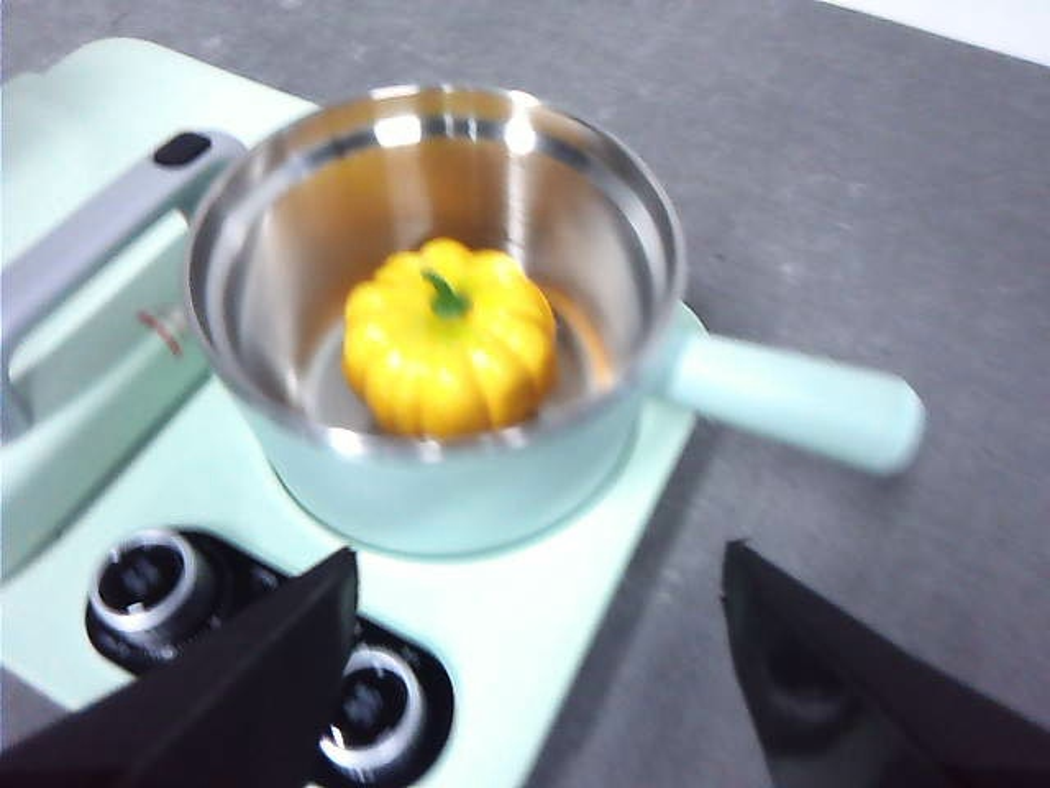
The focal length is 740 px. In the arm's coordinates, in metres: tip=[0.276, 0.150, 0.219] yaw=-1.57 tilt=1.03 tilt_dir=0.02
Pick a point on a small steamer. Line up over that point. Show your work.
Small steamer: pixel (478, 445)
Going straight down, the gripper lands: below the image
Gap right in the image ≈ -0.019 m
Gap up in the image ≈ 0.057 m
Image right, in the arm's axes = (cos(yaw), sin(yaw)) = (cos(-1.57), sin(-1.57)) = (0.001, -1.000)
Image up, in the arm's axes = (-sin(yaw), cos(yaw)) = (1.000, 0.001)
Move = gap right × image right + gap up × image up = -0.019 × (0.001, -1.000) + 0.057 × (1.000, 0.001) = (0.057, 0.019) m
New position = tip + move = (0.276, 0.150) + (0.057, 0.019) = (0.333, 0.169) m
Length of the move = √(0.057² + 0.019²) = 0.060 m
Lined up already (within 0.02 m)? 0.060 ≥ 0.02, so no
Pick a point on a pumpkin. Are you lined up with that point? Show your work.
Pumpkin: pixel (447, 337)
Going straight down, the gripper lands: below the image
Gap right in the image ≈ -0.036 m
Gap up in the image ≈ 0.121 m
Image right, in the arm's axes = (cos(yaw), sin(yaw)) = (cos(-1.57), sin(-1.57)) = (0.001, -1.000)
Image up, in the arm's axes = (-sin(yaw), cos(yaw)) = (1.000, 0.001)
Move = gap right × image right + gap up × image up = -0.036 × (0.001, -1.000) + 0.121 × (1.000, 0.001) = (0.121, 0.036) m
New position = tip + move = (0.276, 0.150) + (0.121, 0.036) = (0.397, 0.186) m
Length of the move = √(0.121² + 0.036²) = 0.126 m
Lined up (within 0.02 m)? 0.126 ≥ 0.02, so no
